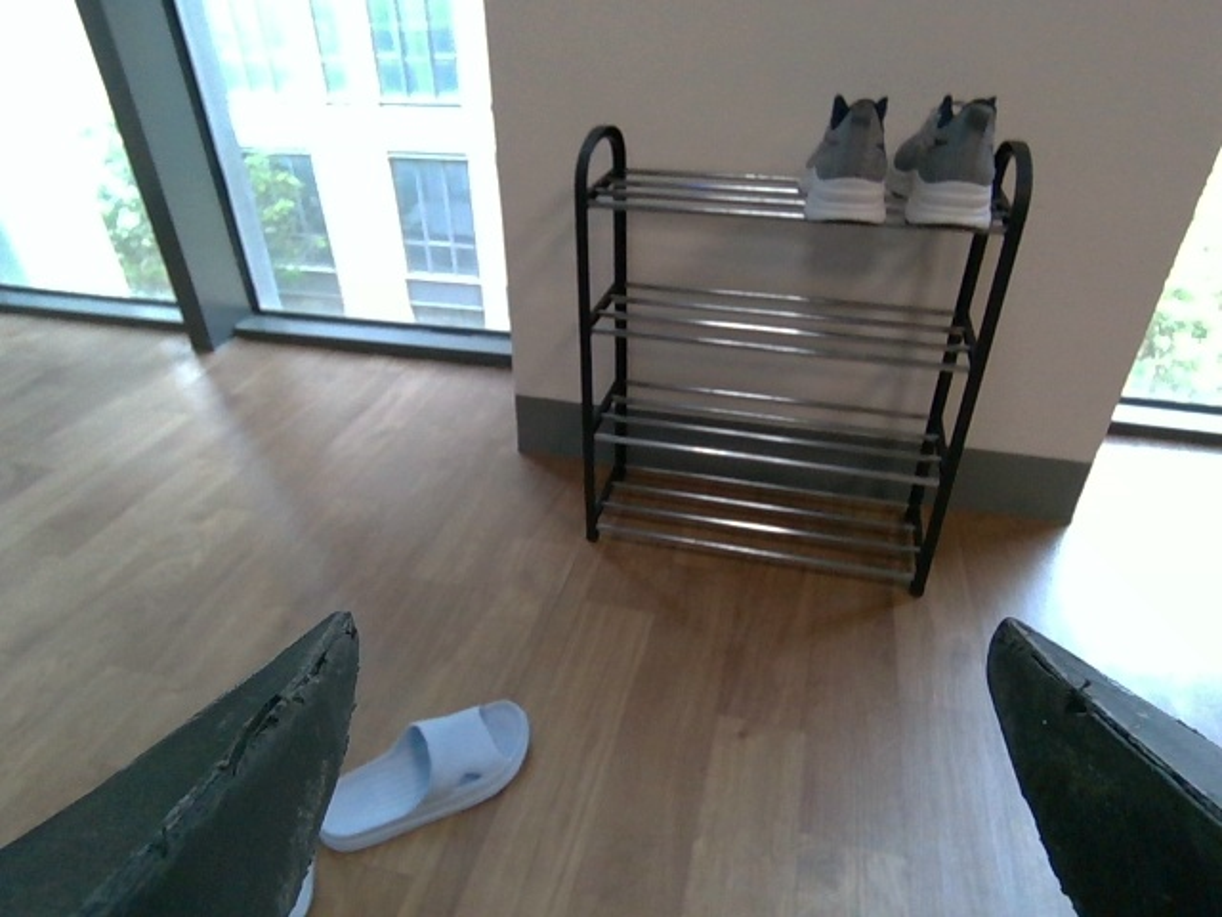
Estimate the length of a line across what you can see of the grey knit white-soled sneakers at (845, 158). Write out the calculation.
Actual size ~ 8.0 cm
Edge pixels: (811, 158), (887, 160)
Apparent size = sqrt((887 - 811)**2 + (160 - 158)**2) = 76 px
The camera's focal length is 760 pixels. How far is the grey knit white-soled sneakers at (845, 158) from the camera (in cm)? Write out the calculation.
Distance from the camera = focal length * actual size / apparent size = 760 * 8.0 / 76 = 80.0 cm
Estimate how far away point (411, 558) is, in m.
1.098
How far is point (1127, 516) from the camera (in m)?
1.177
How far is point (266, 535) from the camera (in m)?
1.149
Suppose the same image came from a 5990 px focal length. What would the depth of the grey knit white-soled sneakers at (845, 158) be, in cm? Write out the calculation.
Distance from the camera = focal length * actual size / apparent size = 5990 * 8.0 / 76 = 630.5 cm
